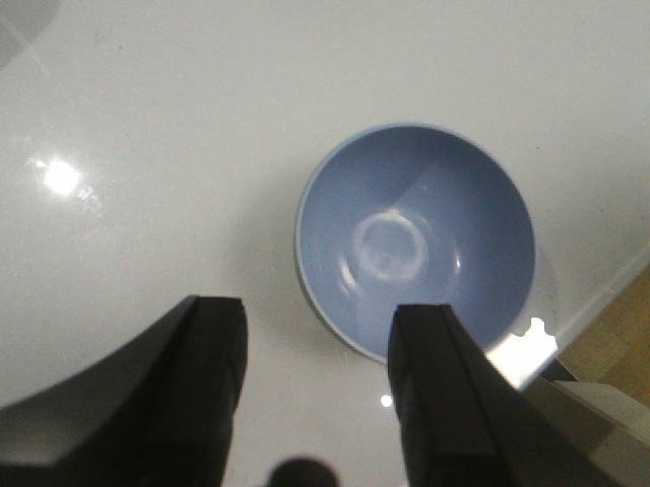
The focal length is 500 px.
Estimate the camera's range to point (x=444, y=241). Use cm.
approximately 31.6 centimeters

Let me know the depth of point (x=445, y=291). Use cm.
approximately 30.7 centimeters

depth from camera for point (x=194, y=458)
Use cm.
approximately 7.6 centimeters

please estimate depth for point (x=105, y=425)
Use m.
approximately 0.068 meters

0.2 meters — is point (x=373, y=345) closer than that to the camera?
no

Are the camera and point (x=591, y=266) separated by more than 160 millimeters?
yes

